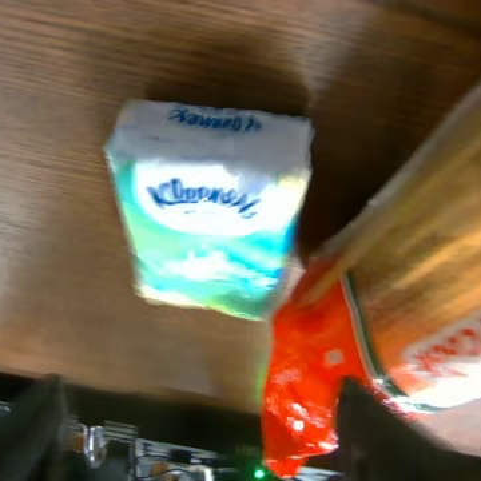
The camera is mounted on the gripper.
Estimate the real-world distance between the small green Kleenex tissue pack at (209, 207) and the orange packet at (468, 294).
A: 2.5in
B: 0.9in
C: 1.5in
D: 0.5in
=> A
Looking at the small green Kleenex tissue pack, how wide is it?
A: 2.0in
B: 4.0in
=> A
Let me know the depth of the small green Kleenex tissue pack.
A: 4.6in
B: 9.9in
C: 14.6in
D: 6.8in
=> A
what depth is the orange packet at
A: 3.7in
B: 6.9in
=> A
